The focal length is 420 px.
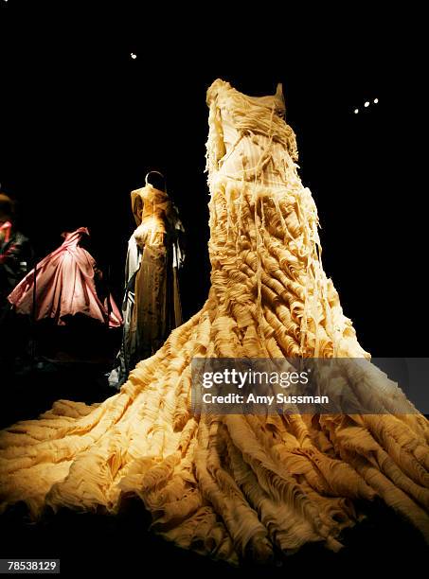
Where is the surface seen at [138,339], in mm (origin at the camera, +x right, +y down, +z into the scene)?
(-511, 335, 2865)

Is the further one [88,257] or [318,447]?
[88,257]

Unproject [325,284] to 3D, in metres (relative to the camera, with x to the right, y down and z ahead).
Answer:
(0.44, -0.02, 1.71)

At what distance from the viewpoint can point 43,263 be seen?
276 centimetres

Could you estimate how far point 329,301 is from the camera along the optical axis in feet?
5.54

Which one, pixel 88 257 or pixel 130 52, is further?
pixel 88 257

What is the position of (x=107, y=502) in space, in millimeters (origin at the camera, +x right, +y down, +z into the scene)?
(-296, 591, 1176)

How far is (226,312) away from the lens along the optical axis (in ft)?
5.53

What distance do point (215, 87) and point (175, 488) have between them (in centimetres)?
174

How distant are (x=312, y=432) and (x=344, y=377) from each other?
0.21 metres

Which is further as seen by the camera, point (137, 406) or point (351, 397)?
point (137, 406)

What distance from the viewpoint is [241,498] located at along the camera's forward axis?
1.13 meters

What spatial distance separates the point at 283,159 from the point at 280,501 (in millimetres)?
1387

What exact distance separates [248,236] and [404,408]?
85 centimetres

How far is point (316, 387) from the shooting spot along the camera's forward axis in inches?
56.7

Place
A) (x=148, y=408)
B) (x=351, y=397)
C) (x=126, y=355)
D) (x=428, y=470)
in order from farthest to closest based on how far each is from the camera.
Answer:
(x=126, y=355) → (x=148, y=408) → (x=351, y=397) → (x=428, y=470)

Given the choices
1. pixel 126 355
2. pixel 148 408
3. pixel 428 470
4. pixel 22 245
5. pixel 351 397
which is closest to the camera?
pixel 428 470

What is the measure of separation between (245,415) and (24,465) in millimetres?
811

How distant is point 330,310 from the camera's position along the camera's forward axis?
1.66 meters

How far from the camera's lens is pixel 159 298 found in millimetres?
2945

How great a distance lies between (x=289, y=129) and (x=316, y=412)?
127 cm

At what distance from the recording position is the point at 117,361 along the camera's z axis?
2979mm

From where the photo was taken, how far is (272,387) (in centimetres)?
145
